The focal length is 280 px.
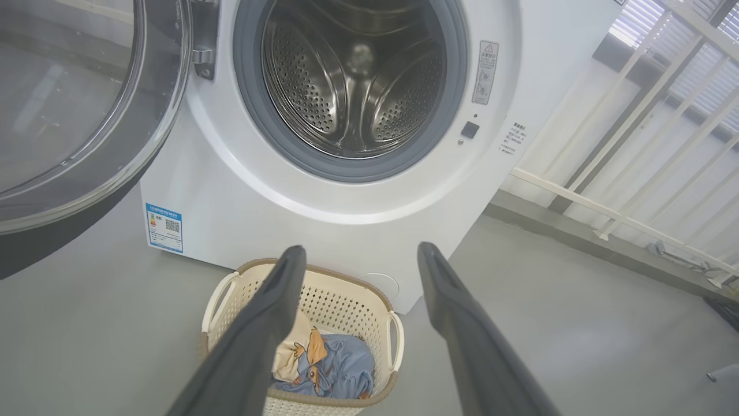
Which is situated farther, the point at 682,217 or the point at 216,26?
the point at 682,217

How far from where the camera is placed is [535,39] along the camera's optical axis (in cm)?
35.2

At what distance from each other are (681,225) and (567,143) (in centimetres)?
84.9

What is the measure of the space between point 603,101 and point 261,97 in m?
1.363

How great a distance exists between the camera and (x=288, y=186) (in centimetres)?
49.0

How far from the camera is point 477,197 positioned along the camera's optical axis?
0.477 m

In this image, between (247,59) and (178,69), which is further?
(247,59)

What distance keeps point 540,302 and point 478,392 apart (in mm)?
1069

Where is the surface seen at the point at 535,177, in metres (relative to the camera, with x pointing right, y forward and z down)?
(0.788, 1.355, -0.115)

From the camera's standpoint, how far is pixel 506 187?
4.947 feet

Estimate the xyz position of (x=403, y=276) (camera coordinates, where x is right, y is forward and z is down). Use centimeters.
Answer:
(7.0, 58.1, 15.0)

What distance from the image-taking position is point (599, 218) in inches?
59.33

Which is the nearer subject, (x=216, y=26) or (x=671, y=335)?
(x=216, y=26)

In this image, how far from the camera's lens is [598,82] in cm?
114.2

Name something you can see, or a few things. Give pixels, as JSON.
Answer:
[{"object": "door", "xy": [64, 115]}]

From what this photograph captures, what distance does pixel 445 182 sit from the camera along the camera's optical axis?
1.556 feet

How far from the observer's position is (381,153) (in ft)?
1.568

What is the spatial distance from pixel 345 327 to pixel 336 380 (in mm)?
111
